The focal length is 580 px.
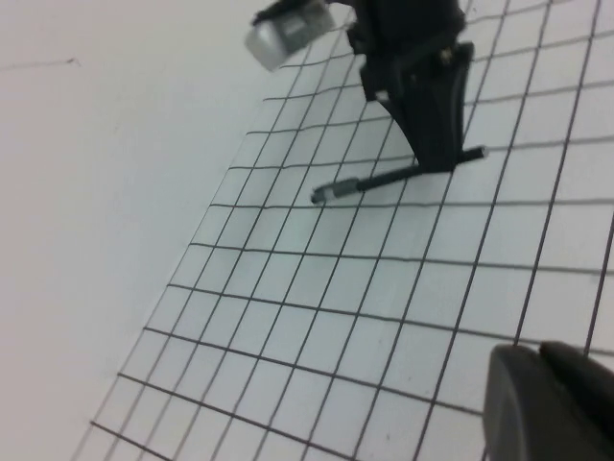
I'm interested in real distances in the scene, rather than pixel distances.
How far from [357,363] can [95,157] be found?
12.63 inches

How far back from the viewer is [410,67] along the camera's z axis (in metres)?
0.343

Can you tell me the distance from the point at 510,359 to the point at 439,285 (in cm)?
35.3

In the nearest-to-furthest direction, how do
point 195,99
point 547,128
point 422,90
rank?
1. point 422,90
2. point 547,128
3. point 195,99

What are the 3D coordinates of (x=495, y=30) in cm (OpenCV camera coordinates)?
(19.4, -21.0, 59.1)

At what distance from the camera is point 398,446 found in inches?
15.40

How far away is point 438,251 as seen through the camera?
1.534 feet

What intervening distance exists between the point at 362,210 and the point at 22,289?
310mm

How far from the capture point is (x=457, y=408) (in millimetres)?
384

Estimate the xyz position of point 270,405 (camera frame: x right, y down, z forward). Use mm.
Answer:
(-27, 137, 476)

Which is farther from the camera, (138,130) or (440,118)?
(138,130)

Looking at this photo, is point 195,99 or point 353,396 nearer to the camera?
point 353,396

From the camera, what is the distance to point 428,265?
46.6cm

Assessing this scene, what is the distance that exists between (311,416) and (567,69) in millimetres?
364

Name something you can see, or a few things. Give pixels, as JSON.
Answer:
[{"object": "pen", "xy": [375, 180]}]

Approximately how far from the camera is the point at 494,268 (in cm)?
43.1

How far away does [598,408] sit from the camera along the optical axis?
8.7cm

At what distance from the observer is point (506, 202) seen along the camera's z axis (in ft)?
1.506
